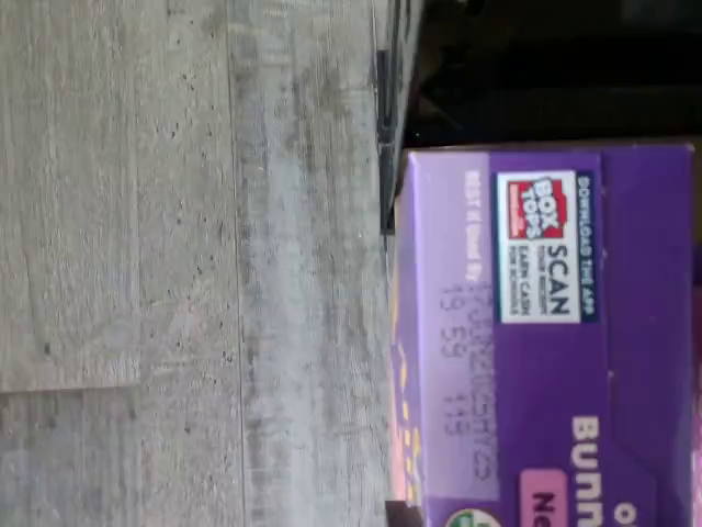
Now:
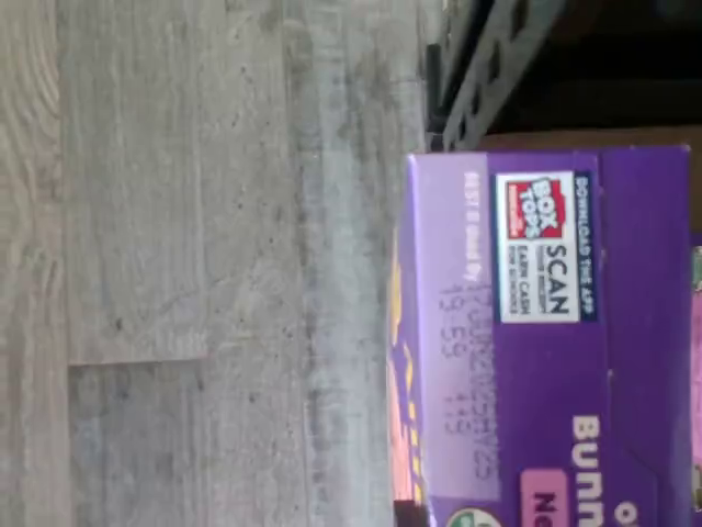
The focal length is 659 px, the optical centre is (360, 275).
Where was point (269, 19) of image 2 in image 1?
[212, 22]
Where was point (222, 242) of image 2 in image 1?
[158, 259]
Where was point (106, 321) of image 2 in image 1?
[34, 344]
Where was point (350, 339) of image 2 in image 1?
[295, 364]
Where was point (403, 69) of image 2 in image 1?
[353, 76]
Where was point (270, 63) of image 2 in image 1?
[212, 69]
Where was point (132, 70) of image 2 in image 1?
[66, 77]
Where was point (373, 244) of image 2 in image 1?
[321, 261]
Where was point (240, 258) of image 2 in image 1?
[178, 277]
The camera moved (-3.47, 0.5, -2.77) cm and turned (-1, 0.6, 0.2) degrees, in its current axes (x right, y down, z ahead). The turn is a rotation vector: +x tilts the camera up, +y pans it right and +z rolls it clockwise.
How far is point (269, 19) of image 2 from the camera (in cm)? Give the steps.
Match in image 1: (212, 22)
Lens distortion: small
Corrected for the turn = (212, 22) rotated by (1, -0.6, -0.2) degrees = (203, 9)
Disparity in x = 203 - 269 = -66 px
Pixels from centre = 203 - 360 = -157 px
Depth = (focal length * move right - pixels from centre * move ahead) / disparity = (659 * (-3.47) - (-157) * (-2.77)) / (-66) = (-2286.73 - 434.89) / (-66) = -2721.62 / (-66) = 41.2 cm
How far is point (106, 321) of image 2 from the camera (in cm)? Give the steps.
Match in image 1: (34, 344)
Lens distortion: small
Corrected for the turn = (34, 344) rotated by (1, -0.6, -0.2) degrees = (26, 334)
Disparity in x = 26 - 106 = -80 px
Pixels from centre = 26 - 360 = -334 px
Depth = (focal length * move right - pixels from centre * move ahead) / disparity = (659 * (-3.47) - (-334) * (-2.77)) / (-80) = (-2286.73 - 925.18) / (-80) = -3211.91 / (-80) = 40.1 cm
